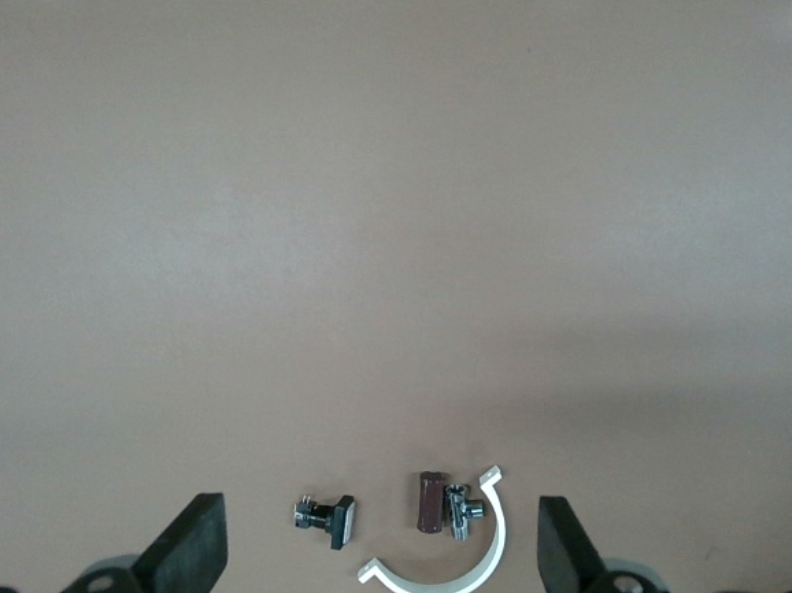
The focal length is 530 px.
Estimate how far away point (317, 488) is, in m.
0.601
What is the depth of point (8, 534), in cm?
60.2
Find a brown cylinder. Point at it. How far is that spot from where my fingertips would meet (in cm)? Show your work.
Where the fingertips would meet: at (382, 525), depth ≈ 16.4 cm
Brown cylinder: at (430, 518), depth ≈ 57.9 cm
Forward = object depth - fingertip depth = 57.9 - 16.4 = 41.5 cm
Right of the fingertips ≈ 2.7 cm
Down from the fingertips ≈ 14.9 cm
Straight-line distance = √(forward² + right² + down²) = √(41.5² + 2.7² + 14.9²) = 44.2 cm
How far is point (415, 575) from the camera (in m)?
0.609
